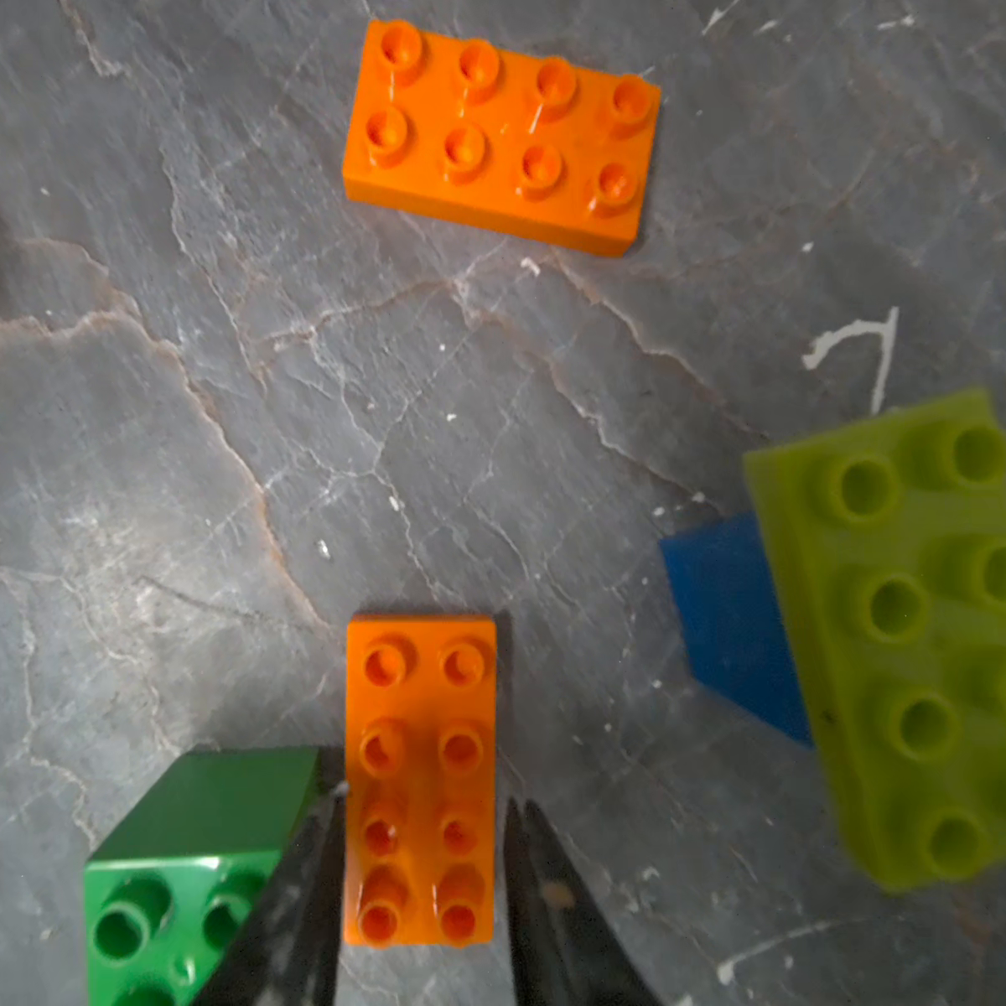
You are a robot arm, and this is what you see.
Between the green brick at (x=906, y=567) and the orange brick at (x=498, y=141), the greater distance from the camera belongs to the orange brick.
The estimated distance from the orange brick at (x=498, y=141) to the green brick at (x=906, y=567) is 4 in.
